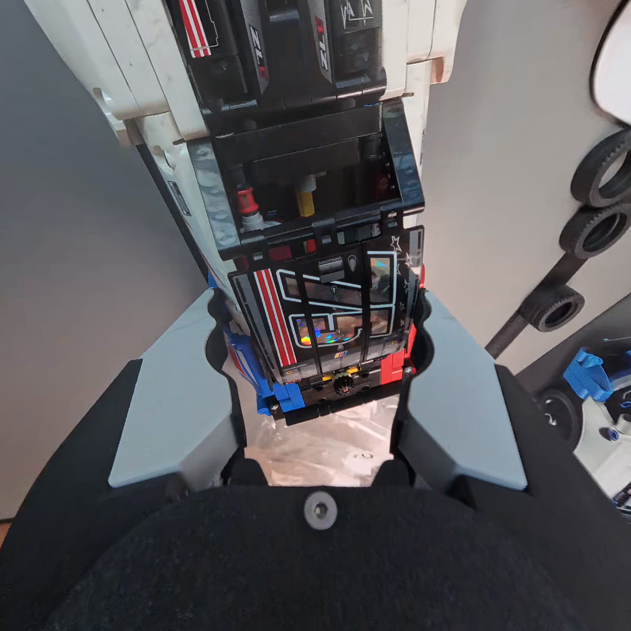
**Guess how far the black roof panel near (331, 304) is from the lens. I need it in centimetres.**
The range from the camera to the black roof panel near (331, 304) is 11.5 cm.

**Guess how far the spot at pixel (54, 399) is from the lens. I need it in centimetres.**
The range from the camera to the spot at pixel (54, 399) is 20.9 cm.

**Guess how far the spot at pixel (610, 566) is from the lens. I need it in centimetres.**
The range from the camera to the spot at pixel (610, 566) is 4.6 cm.

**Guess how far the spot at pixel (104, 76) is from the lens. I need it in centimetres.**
The range from the camera to the spot at pixel (104, 76) is 7.4 cm.

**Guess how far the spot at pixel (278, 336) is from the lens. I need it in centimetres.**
The range from the camera to the spot at pixel (278, 336) is 11.9 cm.

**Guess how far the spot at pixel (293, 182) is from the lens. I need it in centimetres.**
The range from the camera to the spot at pixel (293, 182) is 9.7 cm.

